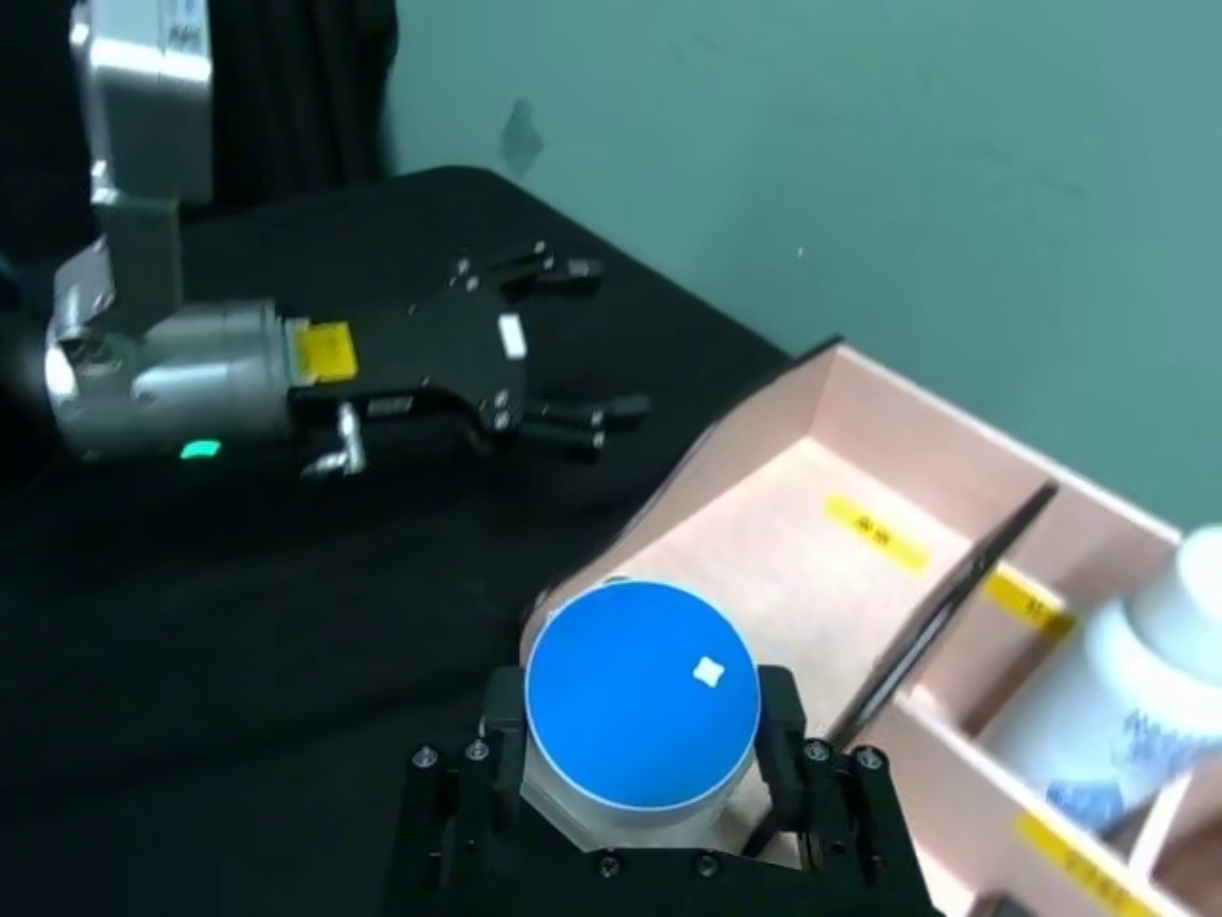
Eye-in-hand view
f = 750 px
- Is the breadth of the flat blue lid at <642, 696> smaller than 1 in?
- No
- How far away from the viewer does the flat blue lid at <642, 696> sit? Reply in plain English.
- The distance between the lens and the flat blue lid at <642, 696> is 0.149 m.
